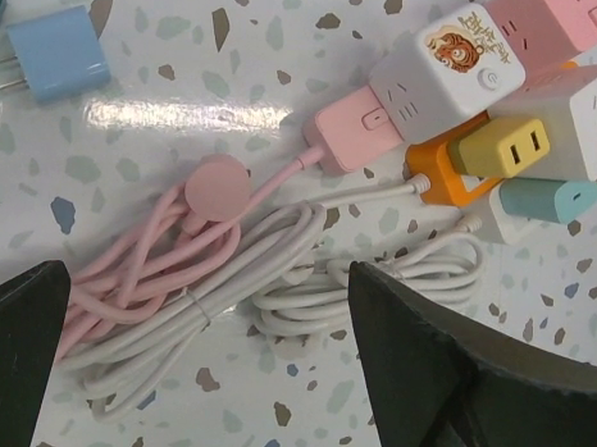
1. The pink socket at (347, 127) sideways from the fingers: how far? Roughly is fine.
8 centimetres right or so.
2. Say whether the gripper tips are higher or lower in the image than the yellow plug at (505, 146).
In the image, the gripper tips appear lower than the yellow plug at (505, 146).
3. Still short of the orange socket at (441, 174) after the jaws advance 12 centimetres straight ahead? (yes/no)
Yes.
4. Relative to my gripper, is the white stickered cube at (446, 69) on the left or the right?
Right, judging by the image.
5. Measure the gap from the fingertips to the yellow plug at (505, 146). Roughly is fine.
24 centimetres in a straight line.
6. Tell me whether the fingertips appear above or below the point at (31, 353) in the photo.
In the photo, the fingertips are above the point at (31, 353).
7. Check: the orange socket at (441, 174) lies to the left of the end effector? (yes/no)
No.
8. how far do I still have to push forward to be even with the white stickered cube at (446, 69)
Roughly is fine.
Close to 14 centimetres.
